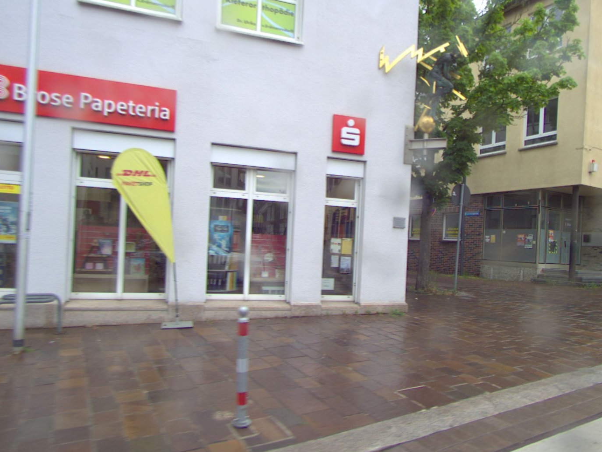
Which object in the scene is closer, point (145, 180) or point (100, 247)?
point (145, 180)

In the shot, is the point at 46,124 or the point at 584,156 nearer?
the point at 46,124

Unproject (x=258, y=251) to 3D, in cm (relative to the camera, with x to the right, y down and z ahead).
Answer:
(-83, 47, 832)

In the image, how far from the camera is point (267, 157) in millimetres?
7728

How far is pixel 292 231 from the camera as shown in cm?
777

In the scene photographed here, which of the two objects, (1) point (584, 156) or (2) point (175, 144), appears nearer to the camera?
(2) point (175, 144)

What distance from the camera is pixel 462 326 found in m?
6.97

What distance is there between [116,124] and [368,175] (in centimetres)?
449

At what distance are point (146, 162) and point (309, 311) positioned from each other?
3.69 m

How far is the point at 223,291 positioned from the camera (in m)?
7.60

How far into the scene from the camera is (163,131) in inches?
279

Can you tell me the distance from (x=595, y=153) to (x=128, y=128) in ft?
51.4

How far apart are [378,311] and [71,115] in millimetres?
6089

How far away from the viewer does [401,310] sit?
824 centimetres

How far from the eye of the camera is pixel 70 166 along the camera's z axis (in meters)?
6.83

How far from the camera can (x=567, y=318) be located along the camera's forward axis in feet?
25.9

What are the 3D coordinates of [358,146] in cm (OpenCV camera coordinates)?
(107, -141, 811)

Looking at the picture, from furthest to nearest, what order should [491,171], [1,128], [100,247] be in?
[491,171] → [100,247] → [1,128]

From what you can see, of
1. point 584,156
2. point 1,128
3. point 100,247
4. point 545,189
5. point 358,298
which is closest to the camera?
point 1,128

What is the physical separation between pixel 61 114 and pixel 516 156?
15789 mm

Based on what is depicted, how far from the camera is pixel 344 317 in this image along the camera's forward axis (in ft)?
26.7

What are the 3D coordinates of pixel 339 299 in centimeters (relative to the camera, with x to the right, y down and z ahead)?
(74, 136, 824)

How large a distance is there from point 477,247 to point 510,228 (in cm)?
164
